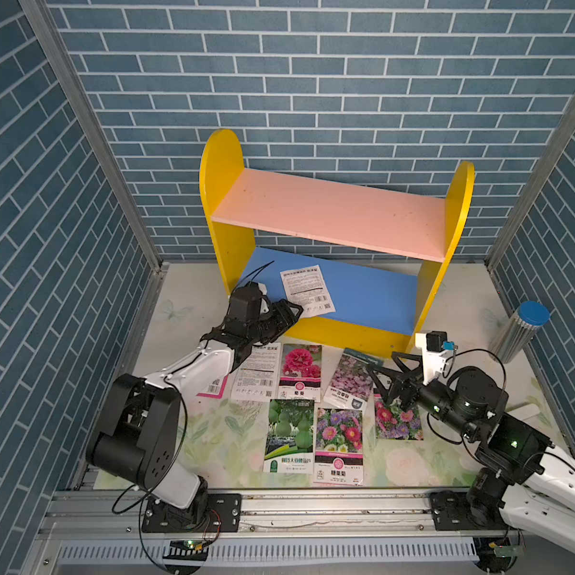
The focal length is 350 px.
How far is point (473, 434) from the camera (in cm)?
57.3
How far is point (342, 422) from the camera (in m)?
0.877
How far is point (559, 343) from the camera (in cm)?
94.2
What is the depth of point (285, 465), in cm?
81.5
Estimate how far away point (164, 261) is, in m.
1.259
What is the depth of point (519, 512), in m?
0.615
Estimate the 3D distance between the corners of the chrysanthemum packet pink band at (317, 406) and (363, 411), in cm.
11.6
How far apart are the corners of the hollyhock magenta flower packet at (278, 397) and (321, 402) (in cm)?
11.3
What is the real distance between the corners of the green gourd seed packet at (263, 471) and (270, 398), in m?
0.172
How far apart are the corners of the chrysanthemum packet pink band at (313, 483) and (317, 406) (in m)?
0.175
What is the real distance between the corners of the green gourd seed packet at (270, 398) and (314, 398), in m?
0.114
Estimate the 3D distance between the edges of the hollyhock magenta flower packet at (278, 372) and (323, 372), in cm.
12.1
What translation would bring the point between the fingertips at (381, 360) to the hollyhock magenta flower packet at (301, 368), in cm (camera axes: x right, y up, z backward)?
-16.7, -7.3, -27.3
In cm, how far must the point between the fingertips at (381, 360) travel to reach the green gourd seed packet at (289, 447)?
32.6
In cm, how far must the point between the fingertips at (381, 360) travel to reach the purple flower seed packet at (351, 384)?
26.0
